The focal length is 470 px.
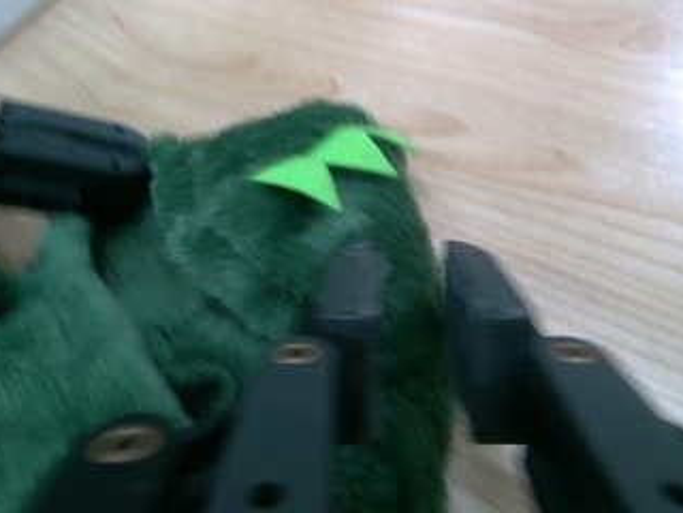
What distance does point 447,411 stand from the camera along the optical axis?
0.289ft

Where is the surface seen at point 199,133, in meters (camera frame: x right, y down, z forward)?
(-0.053, -0.046, 0.177)

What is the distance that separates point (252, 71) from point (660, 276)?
6.26 inches

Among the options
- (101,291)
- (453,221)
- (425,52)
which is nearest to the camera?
(101,291)

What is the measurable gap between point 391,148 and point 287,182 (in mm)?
34

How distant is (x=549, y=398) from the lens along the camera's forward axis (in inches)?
2.38

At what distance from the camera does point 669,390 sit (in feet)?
0.326

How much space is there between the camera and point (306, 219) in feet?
0.324

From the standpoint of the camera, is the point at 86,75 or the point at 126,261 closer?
the point at 126,261

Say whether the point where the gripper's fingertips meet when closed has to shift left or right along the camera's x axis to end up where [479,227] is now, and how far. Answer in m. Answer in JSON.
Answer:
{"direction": "right", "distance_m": 0.023}

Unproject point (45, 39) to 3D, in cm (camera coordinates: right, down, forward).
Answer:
(-14.5, -10.7, 23.6)

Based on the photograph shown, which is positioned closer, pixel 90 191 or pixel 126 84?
pixel 90 191

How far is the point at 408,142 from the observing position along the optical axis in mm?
149

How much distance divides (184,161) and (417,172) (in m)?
0.068

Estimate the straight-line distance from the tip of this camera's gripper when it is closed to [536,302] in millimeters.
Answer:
35

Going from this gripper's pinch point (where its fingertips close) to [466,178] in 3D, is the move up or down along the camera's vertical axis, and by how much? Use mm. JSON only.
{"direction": "up", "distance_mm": 30}

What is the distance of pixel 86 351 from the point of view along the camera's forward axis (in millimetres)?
100

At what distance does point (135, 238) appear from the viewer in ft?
0.447

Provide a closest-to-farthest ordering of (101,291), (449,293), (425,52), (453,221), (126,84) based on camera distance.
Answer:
1. (449,293)
2. (101,291)
3. (453,221)
4. (425,52)
5. (126,84)

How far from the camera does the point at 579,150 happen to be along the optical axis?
5.28 inches

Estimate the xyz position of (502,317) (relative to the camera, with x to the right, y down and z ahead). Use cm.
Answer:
(2.5, 0.9, 7.0)

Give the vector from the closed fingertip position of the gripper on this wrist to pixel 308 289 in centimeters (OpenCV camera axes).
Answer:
(-2.3, 0.0, -1.7)

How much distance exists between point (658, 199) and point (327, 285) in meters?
0.100

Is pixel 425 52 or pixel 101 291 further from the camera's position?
pixel 425 52

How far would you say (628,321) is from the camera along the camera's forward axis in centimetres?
10.8

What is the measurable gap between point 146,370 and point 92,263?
0.150ft

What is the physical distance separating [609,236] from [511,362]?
0.231 ft
